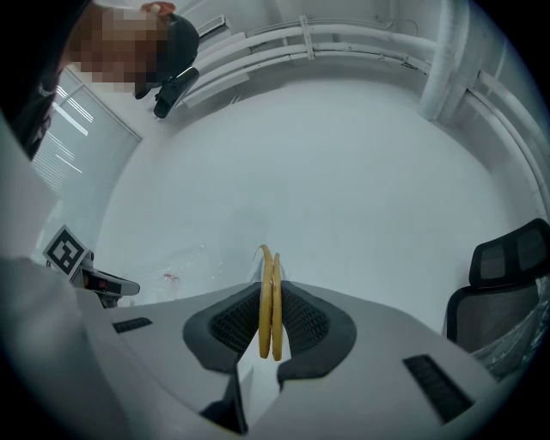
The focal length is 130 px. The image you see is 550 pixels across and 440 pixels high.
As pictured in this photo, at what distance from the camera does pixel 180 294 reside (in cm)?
49.0

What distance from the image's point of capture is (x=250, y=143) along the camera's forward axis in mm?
708

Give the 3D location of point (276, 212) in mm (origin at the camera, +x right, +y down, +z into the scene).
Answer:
(13, -21, 498)

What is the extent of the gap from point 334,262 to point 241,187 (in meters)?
0.499

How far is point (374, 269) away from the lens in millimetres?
333

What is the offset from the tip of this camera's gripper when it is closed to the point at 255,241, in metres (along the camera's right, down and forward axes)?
(-0.058, 0.036, 0.374)

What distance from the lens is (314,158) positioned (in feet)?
1.767

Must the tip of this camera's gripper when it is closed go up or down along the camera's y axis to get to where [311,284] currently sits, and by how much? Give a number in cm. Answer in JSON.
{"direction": "down", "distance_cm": 15.6}

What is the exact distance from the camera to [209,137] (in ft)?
3.000

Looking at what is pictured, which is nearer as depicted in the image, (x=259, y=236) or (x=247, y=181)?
(x=259, y=236)

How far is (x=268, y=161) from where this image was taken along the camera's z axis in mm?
608

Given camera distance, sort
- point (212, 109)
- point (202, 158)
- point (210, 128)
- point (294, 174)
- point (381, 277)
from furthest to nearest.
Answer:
point (212, 109), point (210, 128), point (202, 158), point (294, 174), point (381, 277)

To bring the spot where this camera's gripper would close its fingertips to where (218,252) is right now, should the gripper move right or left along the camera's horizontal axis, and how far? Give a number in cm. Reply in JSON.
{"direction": "left", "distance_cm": 22.0}

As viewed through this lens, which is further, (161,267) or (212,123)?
(212,123)

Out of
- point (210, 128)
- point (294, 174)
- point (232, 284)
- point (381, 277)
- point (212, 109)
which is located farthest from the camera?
point (212, 109)

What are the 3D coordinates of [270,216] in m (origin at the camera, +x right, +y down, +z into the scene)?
(-0.011, -0.005, 0.500)

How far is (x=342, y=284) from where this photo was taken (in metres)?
0.349

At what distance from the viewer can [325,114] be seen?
63.9 cm

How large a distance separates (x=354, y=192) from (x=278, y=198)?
29.5 cm

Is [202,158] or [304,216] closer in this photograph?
[304,216]

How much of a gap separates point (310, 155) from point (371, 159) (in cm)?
27.6

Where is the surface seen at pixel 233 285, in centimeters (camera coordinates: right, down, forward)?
(-14.9, 25.4, 44.4)

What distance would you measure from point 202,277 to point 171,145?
160.3 cm

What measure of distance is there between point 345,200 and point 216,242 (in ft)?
1.781

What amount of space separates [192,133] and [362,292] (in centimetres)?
178.6

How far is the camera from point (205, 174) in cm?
72.1

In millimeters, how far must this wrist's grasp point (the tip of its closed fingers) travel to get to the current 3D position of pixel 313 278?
336
